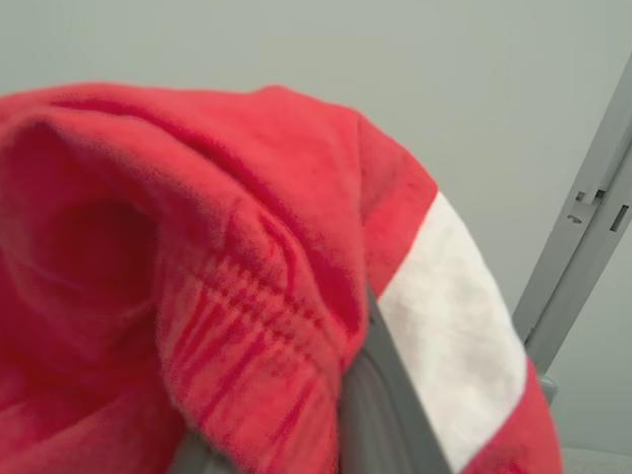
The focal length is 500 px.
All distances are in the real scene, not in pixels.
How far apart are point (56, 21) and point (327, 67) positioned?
368 millimetres

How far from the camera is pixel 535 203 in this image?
0.650 m

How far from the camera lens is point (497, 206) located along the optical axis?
658 mm

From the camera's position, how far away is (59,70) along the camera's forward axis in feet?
2.208

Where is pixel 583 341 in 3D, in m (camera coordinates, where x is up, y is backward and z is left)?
(-0.147, -0.710, -0.378)

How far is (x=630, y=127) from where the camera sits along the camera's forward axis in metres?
0.604

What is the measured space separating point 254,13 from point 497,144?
338 mm

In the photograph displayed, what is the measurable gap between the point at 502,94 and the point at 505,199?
13.4 cm

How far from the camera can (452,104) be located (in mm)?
616

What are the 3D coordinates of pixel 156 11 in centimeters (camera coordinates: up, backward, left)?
(28.5, -62.0, 20.1)

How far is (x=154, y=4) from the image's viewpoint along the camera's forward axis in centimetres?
61.7

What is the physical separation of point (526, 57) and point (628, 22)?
10.8 cm

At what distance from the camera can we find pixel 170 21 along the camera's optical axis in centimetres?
62.3

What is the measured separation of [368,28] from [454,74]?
115 millimetres

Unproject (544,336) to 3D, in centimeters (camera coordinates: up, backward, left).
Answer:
(-14.1, -71.8, -32.6)

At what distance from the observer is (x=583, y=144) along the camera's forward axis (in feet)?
2.015

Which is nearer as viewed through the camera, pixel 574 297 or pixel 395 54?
pixel 395 54

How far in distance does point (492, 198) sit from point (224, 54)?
39.0 centimetres

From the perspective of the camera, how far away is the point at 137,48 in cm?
64.5
